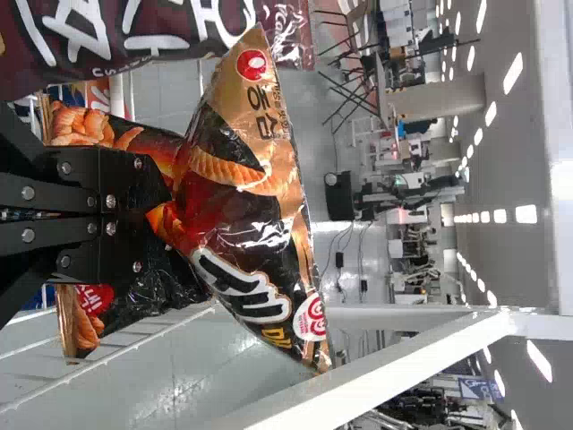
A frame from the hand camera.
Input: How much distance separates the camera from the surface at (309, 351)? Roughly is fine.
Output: I'd estimate 0.17 m.
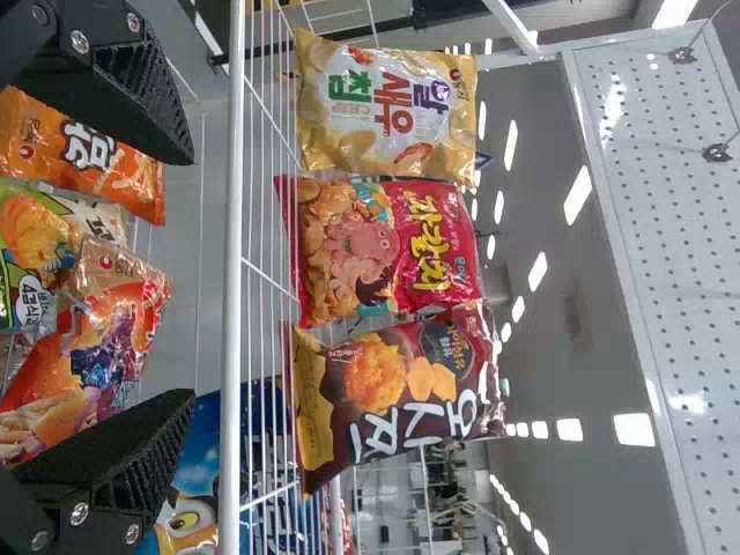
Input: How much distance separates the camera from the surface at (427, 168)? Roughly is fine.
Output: I'd estimate 0.57 m.
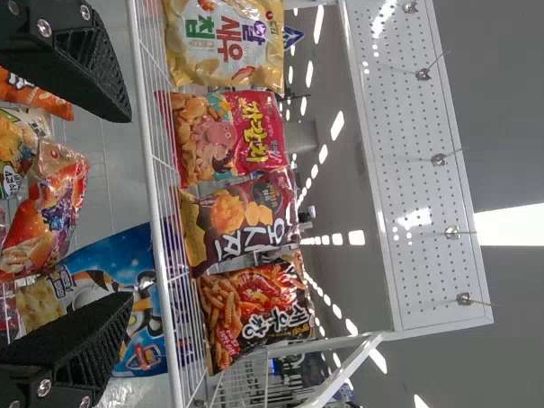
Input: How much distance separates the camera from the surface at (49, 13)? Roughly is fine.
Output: I'd estimate 0.10 m.
